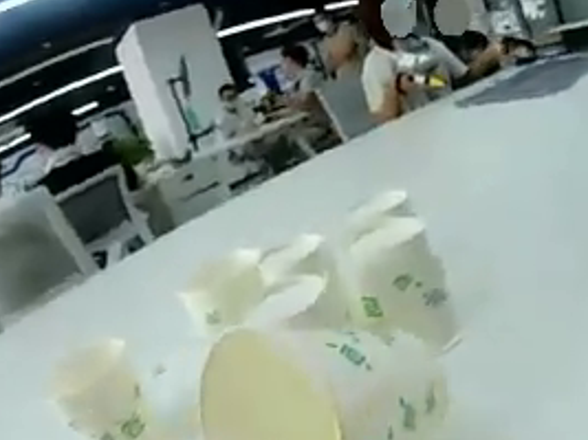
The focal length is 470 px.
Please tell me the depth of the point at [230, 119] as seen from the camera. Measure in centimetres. Estimated at 441 centimetres.
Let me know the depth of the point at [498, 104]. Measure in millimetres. 1030 millimetres.
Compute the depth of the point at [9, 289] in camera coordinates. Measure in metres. Depth: 1.16 metres.
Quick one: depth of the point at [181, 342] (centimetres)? Somewhere near 46 centimetres.
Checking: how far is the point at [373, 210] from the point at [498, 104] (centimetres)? About 85 centimetres, straight-line.
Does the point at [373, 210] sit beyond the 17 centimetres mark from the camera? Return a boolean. true
